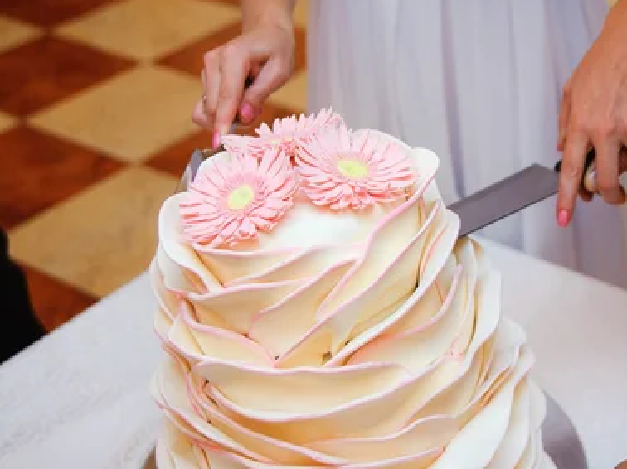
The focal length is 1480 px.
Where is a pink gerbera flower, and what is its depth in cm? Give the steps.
Location: (282, 133)
Edge pixels: (226, 148), (340, 118)
Size in pixels = √((340 − 226)² + (148 − 118)²) = 118 px
Actual size ≈ 8.5 cm
Distance = focal length × actual size / size in pixels = 1480 × 8.5 / 118 = 106.6 cm
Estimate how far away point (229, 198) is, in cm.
99.7
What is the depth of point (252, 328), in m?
0.980
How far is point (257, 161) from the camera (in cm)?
103.4
